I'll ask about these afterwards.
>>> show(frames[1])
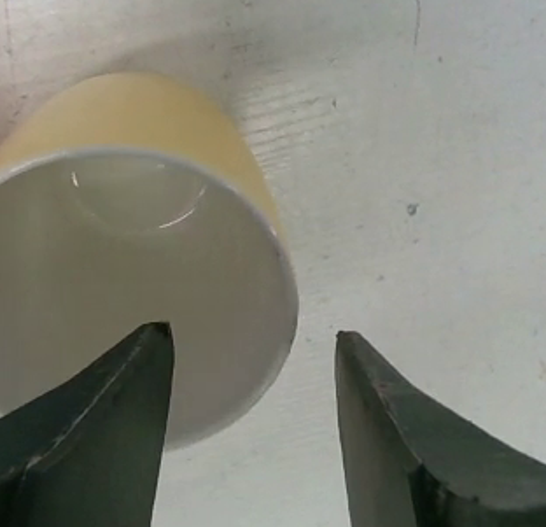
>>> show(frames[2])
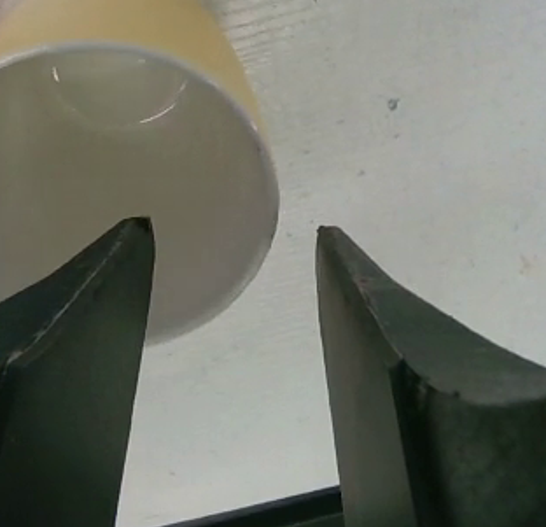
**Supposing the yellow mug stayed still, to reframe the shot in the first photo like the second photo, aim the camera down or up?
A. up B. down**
B. down

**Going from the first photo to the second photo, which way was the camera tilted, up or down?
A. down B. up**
A. down

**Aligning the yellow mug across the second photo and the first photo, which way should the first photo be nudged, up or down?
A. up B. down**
A. up

